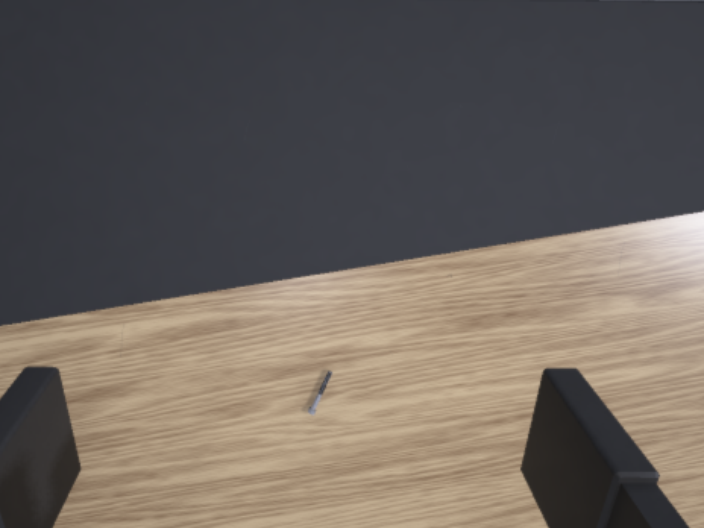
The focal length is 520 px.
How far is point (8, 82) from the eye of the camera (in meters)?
0.262

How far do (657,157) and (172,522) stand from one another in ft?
1.175

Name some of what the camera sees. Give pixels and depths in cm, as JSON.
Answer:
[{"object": "bolt", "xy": [319, 395], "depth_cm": 30.8}]

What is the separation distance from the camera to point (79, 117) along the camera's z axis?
0.270 m

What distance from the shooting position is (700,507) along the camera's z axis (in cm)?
35.3

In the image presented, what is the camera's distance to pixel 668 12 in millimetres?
301

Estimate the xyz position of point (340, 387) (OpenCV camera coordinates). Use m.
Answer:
(-0.008, 0.073, 0.312)

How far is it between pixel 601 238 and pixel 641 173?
43 mm

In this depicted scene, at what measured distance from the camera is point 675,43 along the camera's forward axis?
305 mm

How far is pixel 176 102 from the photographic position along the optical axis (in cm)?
27.5

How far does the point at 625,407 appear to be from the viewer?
336mm

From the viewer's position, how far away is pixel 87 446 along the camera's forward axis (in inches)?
11.78

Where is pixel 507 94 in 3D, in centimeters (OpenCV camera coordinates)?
(8.6, -9.6, 29.8)
